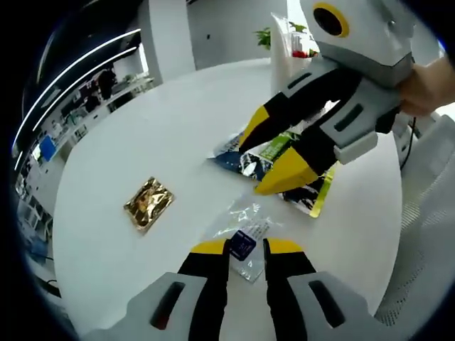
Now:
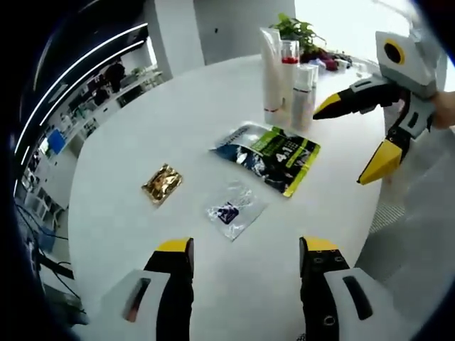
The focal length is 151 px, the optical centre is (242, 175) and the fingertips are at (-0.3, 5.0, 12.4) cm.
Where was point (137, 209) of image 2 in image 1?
[119, 236]
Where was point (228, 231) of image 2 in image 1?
[245, 269]
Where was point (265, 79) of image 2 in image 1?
[275, 75]
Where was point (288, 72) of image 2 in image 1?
[298, 67]
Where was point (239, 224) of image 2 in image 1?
[259, 260]
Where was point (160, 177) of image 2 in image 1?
[145, 194]
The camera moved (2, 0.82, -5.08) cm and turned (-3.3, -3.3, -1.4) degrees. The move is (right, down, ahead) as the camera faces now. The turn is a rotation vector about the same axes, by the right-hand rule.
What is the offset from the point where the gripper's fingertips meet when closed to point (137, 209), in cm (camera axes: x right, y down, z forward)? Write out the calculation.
Same point in image 1: (119, 236)
Lens distortion: too large to triangulate
Depth ≈ 19.4 cm
Right of the camera ≈ -16.8 cm
Down from the camera ≈ 5.5 cm
Offset = (right, down, depth) − fingertips = (-16.8, 5.5, 19.4) − (-0.3, 5.0, 12.4) = (-16.5, 0.5, 7.0) cm
Is that point where the fingertips would close? no
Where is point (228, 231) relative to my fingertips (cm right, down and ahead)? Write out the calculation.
Same point in image 1: (245, 269)
Lens distortion: too large to triangulate
Depth ≈ 16.5 cm
Right of the camera ≈ -1.6 cm
Down from the camera ≈ 6.5 cm
Offset = (right, down, depth) − fingertips = (-1.6, 6.5, 16.5) − (-0.3, 5.0, 12.4) = (-1.3, 1.5, 4.1) cm
Is that point where the fingertips would close? no
